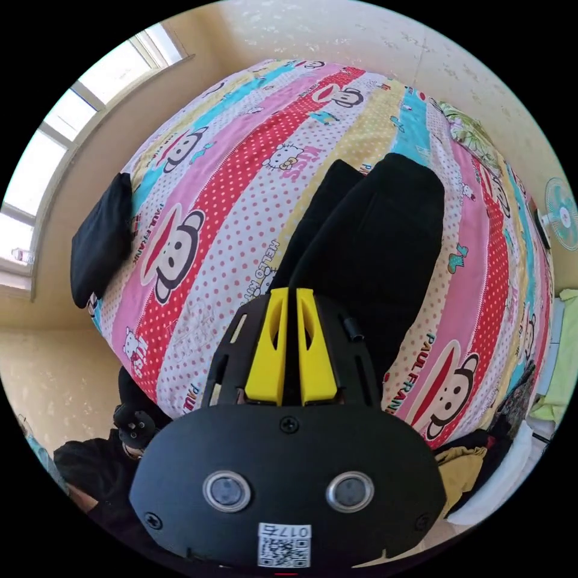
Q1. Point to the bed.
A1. (240, 180)

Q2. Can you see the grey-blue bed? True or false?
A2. false

